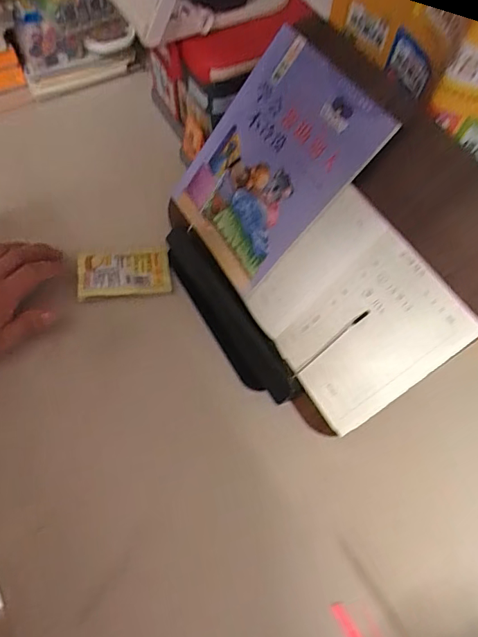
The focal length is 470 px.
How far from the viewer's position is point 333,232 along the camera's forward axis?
379mm

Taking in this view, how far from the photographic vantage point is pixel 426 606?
1.200ft

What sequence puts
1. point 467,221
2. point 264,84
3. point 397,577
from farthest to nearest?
1. point 264,84
2. point 397,577
3. point 467,221

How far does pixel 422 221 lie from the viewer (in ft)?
1.13

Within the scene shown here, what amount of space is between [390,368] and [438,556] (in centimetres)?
16.3

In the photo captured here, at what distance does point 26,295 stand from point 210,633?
32.2cm

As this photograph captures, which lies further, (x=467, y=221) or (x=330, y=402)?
(x=330, y=402)

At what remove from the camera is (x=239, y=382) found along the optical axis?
437 mm

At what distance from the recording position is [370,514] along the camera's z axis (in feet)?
1.27

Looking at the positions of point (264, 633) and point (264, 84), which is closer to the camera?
point (264, 633)

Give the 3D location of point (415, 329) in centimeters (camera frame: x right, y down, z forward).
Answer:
(13.3, 0.8, 35.0)

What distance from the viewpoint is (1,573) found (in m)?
0.35

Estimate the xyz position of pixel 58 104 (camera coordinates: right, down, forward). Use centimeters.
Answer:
(-23.0, -27.3, 59.7)

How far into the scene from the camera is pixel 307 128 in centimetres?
39.4

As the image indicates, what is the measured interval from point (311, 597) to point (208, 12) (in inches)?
20.01

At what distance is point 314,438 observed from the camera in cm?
40.5

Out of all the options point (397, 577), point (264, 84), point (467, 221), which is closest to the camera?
point (467, 221)

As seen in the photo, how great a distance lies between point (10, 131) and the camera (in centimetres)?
58.5

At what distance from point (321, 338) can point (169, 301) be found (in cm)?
16.7

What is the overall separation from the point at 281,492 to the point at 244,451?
4.7 cm

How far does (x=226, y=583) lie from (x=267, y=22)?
1.679 feet

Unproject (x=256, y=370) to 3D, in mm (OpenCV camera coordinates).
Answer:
(16, 48, 434)
